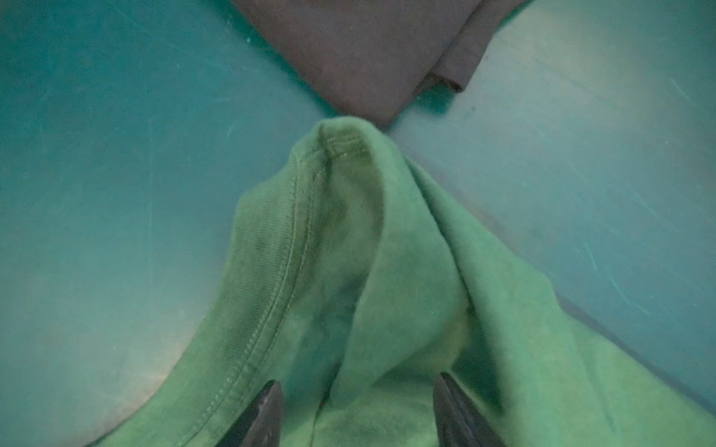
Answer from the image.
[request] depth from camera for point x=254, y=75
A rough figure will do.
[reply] 122 millimetres
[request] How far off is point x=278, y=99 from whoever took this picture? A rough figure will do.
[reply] 122 millimetres
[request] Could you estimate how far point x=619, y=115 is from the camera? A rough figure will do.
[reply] 142 millimetres
